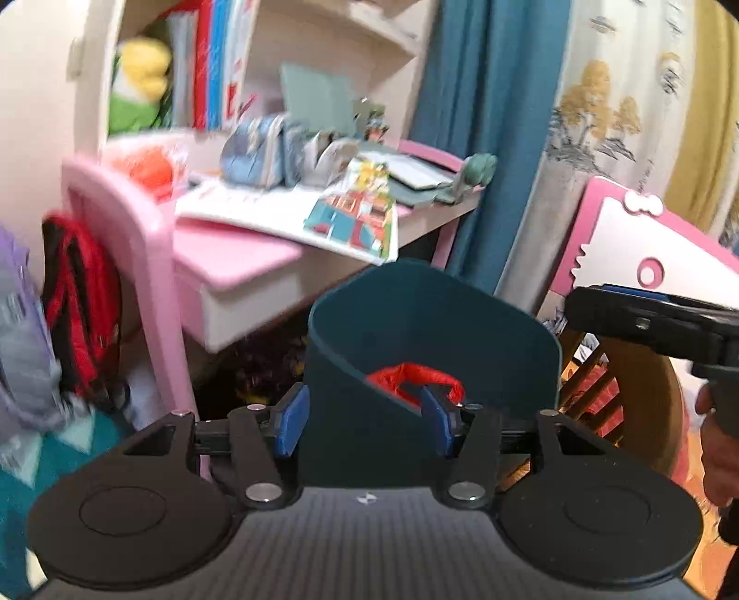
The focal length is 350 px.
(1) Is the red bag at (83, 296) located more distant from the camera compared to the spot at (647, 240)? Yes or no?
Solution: no
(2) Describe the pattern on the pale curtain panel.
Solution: It has a printed design of yellow trees with grey details.
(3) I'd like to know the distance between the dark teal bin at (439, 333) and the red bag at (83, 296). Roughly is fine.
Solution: Looks like 55cm.
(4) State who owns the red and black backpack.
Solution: Can't tell from the photo.
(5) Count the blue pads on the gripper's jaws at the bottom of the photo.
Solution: There are two blue pads.
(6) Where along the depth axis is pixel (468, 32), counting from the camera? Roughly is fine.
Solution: Roughly 90cm from the viewpoint.
